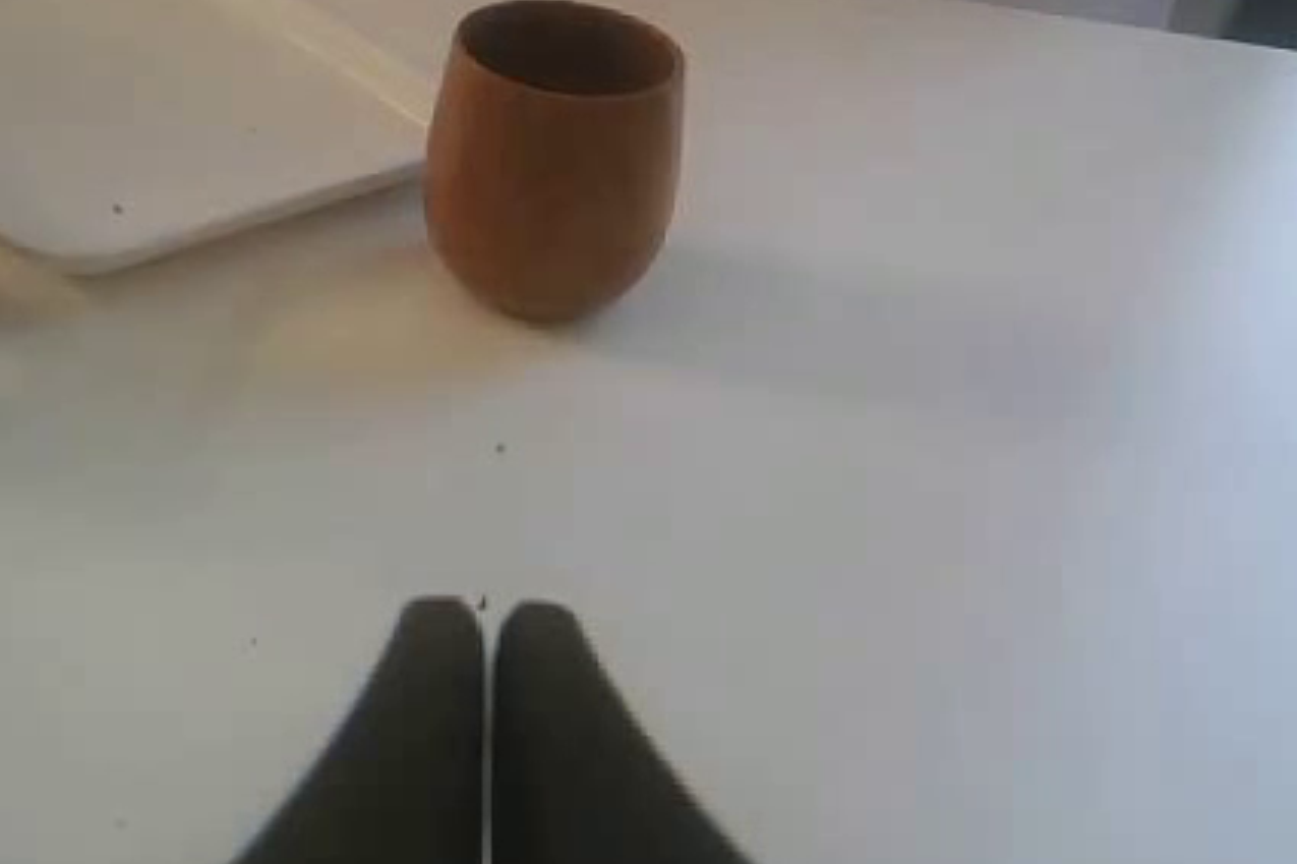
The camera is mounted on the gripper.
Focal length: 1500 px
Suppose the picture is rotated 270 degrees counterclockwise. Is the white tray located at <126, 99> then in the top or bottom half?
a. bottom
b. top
b
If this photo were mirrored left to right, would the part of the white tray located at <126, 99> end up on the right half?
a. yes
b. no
a
